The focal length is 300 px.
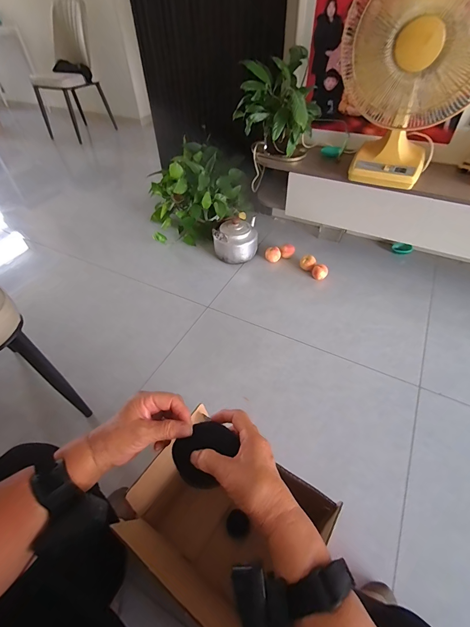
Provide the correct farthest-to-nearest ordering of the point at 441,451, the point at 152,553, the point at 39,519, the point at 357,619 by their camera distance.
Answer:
the point at 441,451 > the point at 152,553 > the point at 39,519 > the point at 357,619

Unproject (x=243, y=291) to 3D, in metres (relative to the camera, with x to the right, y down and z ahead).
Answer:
(0.037, -0.092, 1.281)

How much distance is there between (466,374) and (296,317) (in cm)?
57.6

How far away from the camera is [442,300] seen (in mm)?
1214

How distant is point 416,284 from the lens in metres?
1.265

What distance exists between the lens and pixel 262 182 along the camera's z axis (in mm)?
1460

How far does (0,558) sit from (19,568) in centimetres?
2.7

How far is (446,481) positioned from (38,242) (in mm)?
2177

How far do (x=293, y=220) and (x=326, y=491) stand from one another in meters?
1.286

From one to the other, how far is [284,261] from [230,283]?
282 millimetres

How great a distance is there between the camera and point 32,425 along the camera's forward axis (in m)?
1.017

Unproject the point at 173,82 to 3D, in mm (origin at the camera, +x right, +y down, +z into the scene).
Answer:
(-298, -1127, 1484)

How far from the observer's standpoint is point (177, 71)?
4.753ft

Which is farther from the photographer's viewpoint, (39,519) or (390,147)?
(390,147)

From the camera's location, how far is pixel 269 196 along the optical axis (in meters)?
1.421

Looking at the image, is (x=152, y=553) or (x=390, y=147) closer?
(x=152, y=553)

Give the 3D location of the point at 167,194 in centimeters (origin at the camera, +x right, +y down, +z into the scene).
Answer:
(-33.5, -59.3, 151.2)

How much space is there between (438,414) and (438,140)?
38.85 inches

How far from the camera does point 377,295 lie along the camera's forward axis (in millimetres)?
1244

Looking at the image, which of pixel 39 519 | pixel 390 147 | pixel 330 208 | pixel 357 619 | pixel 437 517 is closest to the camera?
pixel 357 619

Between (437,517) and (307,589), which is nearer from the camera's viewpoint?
(307,589)

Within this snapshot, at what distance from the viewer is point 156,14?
1.328 meters

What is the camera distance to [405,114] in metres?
0.988
